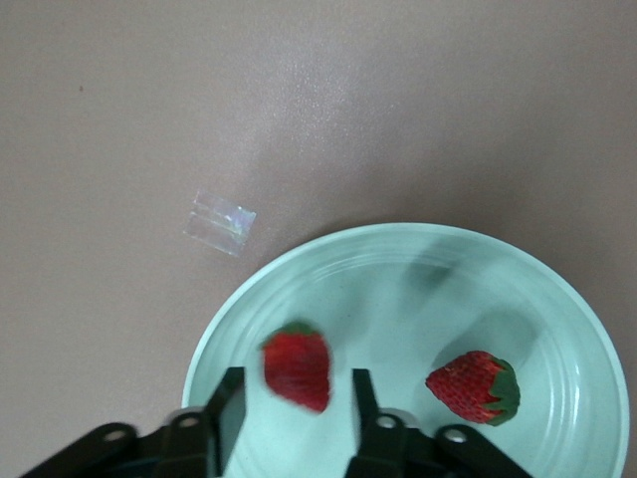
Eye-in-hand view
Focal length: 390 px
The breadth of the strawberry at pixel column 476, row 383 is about 0.032 m.
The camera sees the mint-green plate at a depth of 0.180 m.
